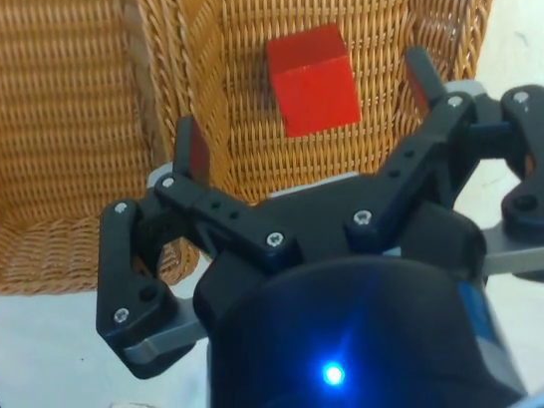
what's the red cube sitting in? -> a wicker basket
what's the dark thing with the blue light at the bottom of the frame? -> the robot's gripper
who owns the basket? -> can't tell from the photo
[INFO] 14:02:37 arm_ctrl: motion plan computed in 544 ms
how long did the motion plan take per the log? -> The log says it took 544 ms.
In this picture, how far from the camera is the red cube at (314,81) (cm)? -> 38.3cm
